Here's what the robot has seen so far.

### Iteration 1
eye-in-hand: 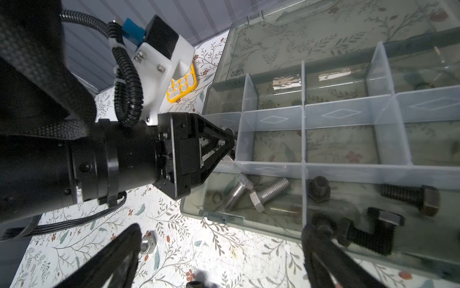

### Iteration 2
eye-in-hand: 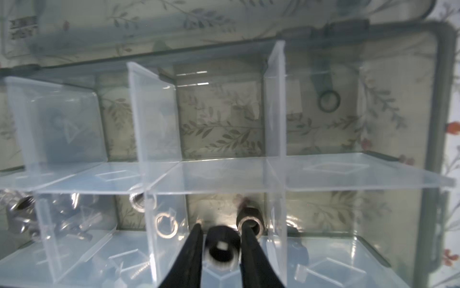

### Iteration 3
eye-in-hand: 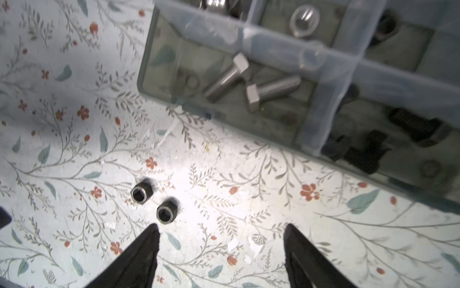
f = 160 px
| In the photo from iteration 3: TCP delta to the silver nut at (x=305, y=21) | right: 3.1in, up: 4.4in and forward: 4.6in |
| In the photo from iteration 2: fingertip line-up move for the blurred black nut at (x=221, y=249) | right: 0.0in and down: 0.4in |
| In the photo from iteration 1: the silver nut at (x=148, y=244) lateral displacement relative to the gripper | left: 4.5in |
